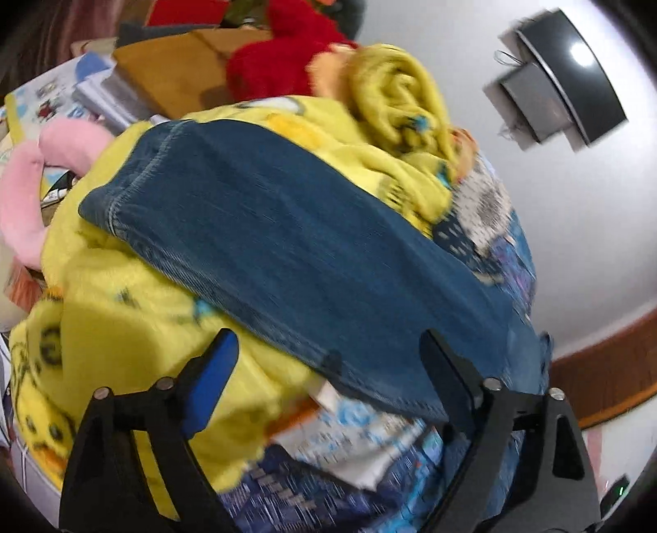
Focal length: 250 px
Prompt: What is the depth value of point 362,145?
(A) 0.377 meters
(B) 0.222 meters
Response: (B) 0.222 meters

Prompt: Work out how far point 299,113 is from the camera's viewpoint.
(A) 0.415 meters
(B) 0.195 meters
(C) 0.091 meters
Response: (B) 0.195 meters

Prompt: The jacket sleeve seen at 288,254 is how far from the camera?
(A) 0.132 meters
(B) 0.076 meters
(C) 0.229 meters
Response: (A) 0.132 meters

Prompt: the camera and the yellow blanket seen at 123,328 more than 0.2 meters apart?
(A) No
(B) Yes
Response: (A) No

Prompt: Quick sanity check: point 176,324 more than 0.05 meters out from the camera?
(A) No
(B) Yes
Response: (B) Yes

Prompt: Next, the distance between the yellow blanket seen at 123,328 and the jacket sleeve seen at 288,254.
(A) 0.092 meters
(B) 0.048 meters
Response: (A) 0.092 meters

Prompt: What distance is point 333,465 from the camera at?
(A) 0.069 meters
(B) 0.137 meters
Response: (B) 0.137 meters

